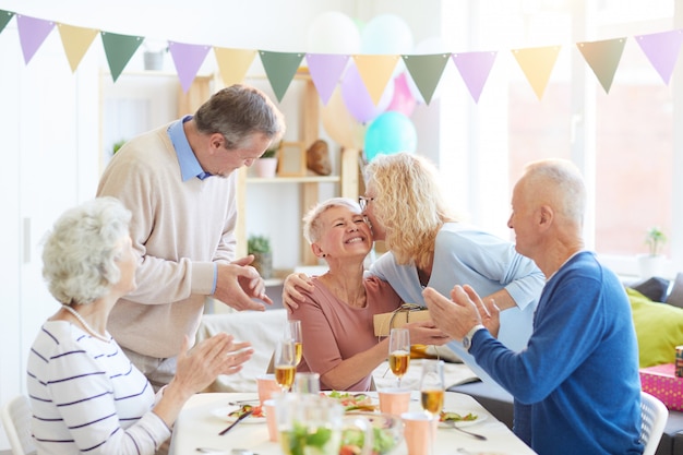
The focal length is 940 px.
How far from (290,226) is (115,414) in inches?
153

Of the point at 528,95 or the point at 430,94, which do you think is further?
the point at 528,95

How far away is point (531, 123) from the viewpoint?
5320 millimetres

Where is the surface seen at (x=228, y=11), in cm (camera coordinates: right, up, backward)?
(-67, 128, -553)

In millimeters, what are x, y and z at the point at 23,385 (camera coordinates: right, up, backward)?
(-1606, -799, -4723)

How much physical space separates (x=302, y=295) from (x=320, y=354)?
0.18 metres

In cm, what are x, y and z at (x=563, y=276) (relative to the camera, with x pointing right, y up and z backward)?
(50, -11, -211)

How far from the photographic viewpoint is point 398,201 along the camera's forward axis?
2.67 meters

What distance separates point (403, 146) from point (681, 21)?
152 cm

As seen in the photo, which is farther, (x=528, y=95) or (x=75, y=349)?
(x=528, y=95)

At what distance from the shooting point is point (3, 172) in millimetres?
4633

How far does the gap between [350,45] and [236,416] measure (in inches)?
121

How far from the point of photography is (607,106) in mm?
4930

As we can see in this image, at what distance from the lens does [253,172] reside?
18.5ft

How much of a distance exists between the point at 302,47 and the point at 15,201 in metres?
2.03

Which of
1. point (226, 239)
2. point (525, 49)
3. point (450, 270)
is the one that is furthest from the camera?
point (525, 49)

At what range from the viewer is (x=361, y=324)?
2.71m

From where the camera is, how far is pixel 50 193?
4785 millimetres

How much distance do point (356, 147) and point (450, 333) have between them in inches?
130

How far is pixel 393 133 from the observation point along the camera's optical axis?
4992 mm

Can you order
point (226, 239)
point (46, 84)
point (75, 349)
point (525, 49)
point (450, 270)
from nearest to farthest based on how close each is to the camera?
1. point (75, 349)
2. point (450, 270)
3. point (226, 239)
4. point (525, 49)
5. point (46, 84)

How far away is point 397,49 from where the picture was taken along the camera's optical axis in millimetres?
4992
